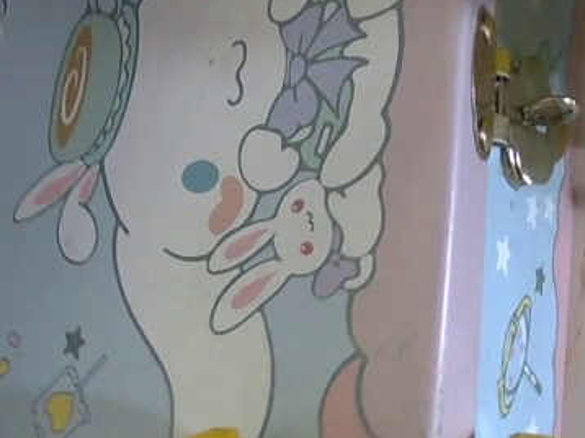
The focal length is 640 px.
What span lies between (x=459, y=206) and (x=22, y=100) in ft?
0.311

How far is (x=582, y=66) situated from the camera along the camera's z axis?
0.139 meters

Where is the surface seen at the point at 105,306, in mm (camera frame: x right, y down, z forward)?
(-31, 15, 112)

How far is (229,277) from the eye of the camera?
0.319ft

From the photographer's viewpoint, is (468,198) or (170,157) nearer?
(468,198)

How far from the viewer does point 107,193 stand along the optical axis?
116mm

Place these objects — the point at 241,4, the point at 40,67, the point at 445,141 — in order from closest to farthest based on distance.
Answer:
the point at 445,141
the point at 241,4
the point at 40,67

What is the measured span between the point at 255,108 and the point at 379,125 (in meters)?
0.022

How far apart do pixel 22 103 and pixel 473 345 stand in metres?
0.100

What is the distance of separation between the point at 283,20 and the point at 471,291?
0.049 meters

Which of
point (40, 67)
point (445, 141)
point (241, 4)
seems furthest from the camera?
point (40, 67)

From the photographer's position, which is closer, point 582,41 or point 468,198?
point 468,198

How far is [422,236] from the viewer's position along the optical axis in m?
0.080

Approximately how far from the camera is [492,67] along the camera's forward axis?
9.0 cm

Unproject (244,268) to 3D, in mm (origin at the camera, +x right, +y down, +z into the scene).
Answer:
(-7, 7, 96)

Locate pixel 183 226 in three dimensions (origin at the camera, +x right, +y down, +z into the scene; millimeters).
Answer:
(-17, 1, 104)

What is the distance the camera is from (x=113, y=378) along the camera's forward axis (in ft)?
0.358

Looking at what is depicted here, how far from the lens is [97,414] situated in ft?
0.363

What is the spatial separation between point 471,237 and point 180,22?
61 mm

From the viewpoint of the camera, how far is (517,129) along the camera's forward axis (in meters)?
0.100

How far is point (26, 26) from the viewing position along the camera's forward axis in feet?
0.451

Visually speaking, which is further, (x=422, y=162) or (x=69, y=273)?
(x=69, y=273)

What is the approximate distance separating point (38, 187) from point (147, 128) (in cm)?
3.0
